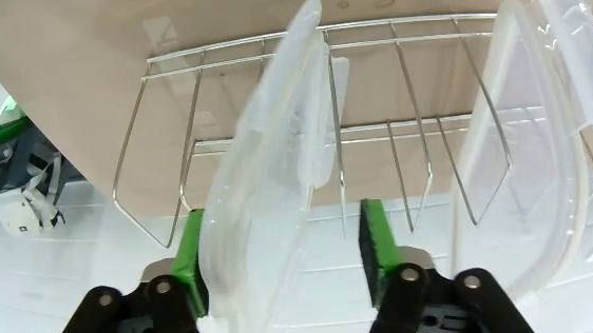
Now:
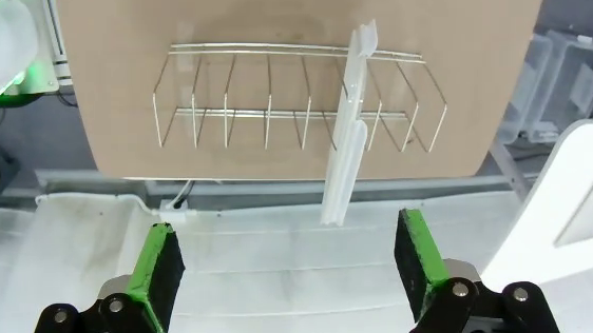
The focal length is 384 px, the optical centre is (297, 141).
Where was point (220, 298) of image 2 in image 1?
[314, 251]
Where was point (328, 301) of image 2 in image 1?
[432, 245]
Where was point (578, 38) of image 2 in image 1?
out of view
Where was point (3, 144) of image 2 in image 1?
hidden
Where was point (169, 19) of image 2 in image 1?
[127, 18]
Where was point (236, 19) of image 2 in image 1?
out of view
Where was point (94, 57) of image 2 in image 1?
[48, 96]
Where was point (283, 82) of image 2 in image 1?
[364, 84]
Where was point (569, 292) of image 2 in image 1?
out of view
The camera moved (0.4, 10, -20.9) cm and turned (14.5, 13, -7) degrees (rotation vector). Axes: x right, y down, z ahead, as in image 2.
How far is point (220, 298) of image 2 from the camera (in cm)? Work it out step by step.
Same point in image 1: (314, 251)
Lens distortion: too large to triangulate
Depth ≈ 143.5 cm
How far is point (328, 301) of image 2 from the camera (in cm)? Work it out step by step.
Same point in image 1: (432, 245)
Lens distortion: too large to triangulate
Depth ≈ 145.6 cm
